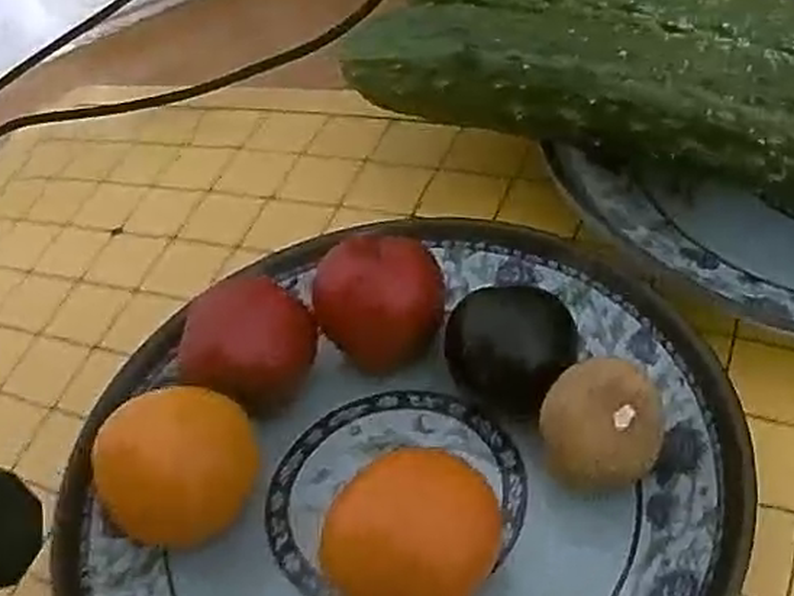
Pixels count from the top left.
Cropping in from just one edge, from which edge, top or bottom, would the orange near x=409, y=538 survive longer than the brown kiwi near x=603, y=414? top
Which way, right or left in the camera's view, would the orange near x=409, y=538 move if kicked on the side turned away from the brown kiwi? right
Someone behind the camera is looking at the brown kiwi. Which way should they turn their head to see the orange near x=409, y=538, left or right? left
